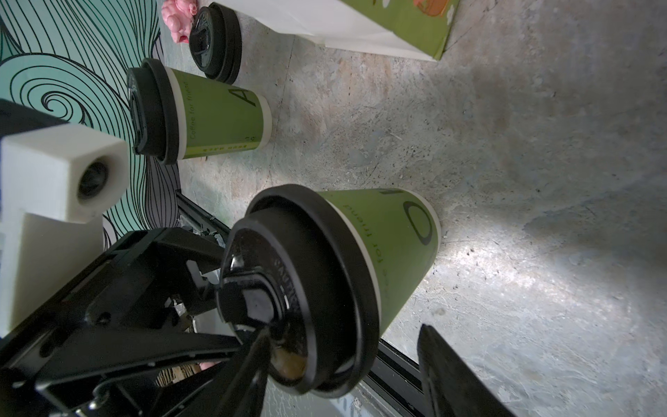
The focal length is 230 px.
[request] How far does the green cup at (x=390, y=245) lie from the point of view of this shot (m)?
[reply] 0.107 m
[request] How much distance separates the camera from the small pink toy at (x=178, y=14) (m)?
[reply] 0.354 m
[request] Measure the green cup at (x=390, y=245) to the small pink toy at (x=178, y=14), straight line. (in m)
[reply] 0.466 m
